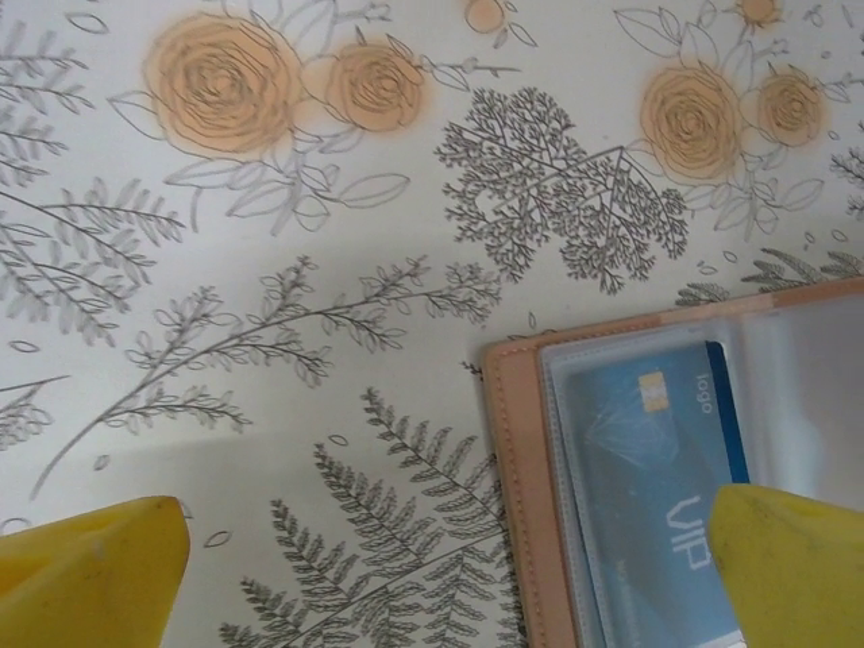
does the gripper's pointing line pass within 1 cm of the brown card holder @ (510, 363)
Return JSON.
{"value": false}

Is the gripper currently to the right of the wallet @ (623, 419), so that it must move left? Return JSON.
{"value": false}

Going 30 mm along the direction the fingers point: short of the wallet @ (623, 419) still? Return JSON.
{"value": true}

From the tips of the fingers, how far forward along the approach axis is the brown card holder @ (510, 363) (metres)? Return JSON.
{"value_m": 0.064}

